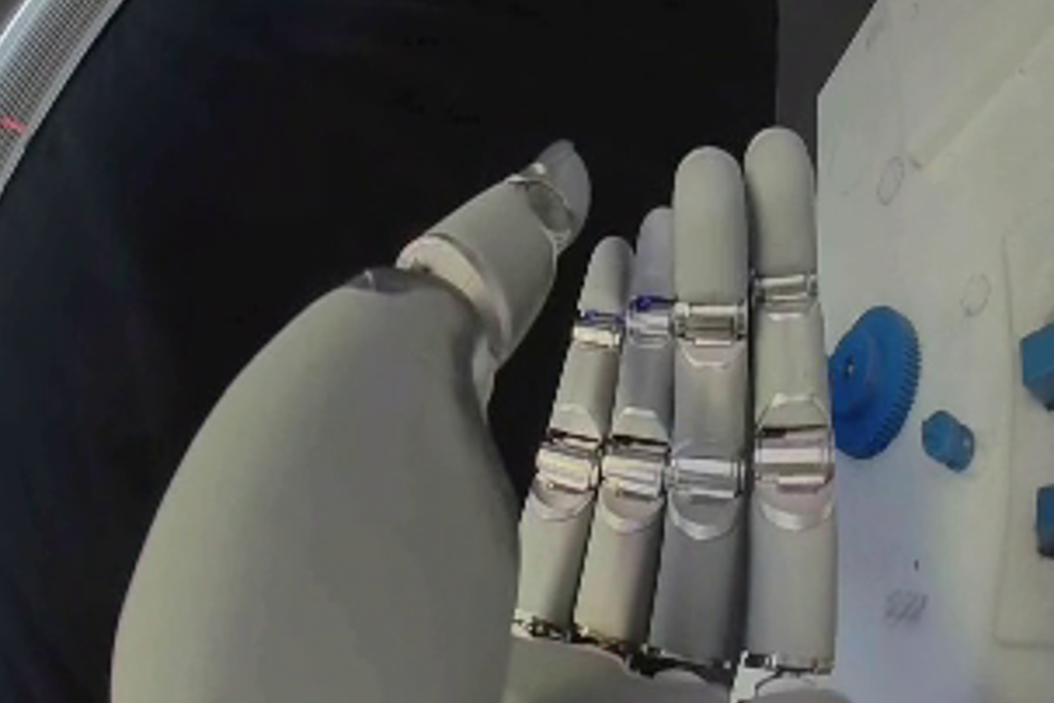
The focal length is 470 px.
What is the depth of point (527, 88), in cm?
71.5
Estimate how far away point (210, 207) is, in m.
0.687
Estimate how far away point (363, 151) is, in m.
0.694
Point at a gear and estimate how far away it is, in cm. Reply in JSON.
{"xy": [874, 367], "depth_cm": 17.0}
